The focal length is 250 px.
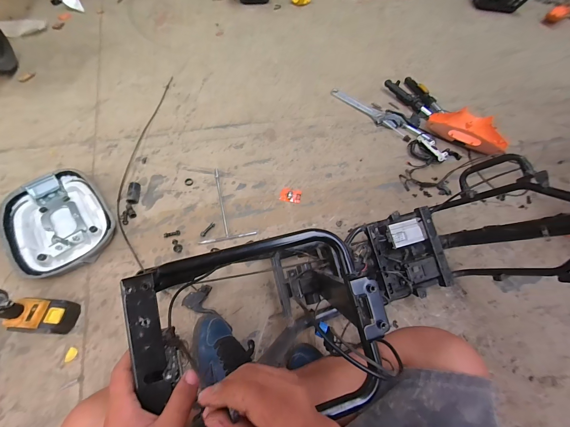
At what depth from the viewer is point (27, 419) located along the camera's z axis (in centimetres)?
54.9

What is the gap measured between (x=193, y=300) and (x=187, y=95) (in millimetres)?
943

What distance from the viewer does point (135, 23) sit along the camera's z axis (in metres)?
1.445

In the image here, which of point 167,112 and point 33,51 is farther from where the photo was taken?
point 33,51

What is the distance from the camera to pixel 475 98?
117.5 centimetres

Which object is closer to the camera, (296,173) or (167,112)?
(296,173)

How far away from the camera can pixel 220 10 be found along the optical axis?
158.1 cm

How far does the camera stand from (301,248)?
669 mm

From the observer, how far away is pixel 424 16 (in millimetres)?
1673

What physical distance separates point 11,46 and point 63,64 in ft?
0.940

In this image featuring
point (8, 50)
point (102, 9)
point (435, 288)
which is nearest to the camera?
point (435, 288)

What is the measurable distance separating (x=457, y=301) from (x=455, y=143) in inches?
26.60

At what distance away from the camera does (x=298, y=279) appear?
60.2 centimetres

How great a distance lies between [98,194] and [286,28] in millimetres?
1419

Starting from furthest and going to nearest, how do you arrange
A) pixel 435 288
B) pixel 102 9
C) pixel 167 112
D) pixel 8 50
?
pixel 102 9 > pixel 8 50 > pixel 167 112 > pixel 435 288

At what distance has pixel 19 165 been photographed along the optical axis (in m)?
0.920

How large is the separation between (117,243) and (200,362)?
0.475m

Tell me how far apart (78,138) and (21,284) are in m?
0.589

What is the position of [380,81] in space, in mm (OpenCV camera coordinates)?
(495, -684, 1267)

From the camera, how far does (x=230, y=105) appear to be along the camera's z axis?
111.3cm

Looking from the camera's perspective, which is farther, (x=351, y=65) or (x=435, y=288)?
(x=351, y=65)

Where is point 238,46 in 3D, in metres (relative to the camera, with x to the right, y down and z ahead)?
(-0.259, -0.929, 1.364)

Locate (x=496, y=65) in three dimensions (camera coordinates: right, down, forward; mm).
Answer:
(1129, -790, 1306)
